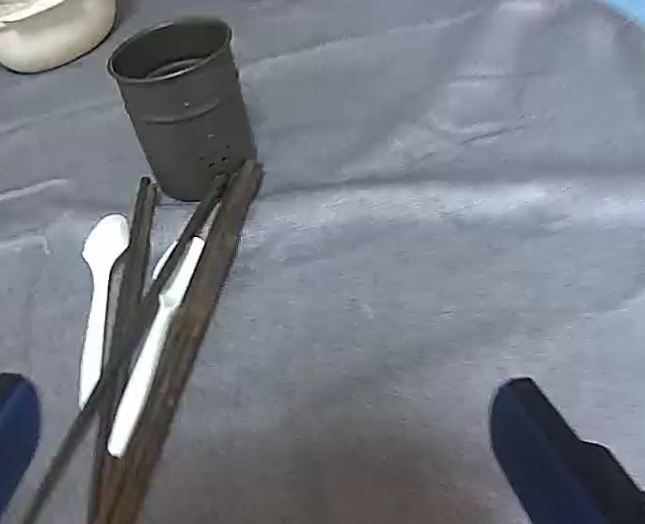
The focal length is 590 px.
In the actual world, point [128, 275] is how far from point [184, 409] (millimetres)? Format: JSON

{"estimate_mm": 104}

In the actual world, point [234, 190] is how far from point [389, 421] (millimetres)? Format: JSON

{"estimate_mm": 185}

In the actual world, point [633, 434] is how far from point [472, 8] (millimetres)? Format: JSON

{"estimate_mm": 446}

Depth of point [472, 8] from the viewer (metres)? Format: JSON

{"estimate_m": 0.542}

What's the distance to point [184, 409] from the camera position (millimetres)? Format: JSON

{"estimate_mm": 291}

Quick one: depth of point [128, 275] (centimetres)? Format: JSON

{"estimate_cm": 35.2}

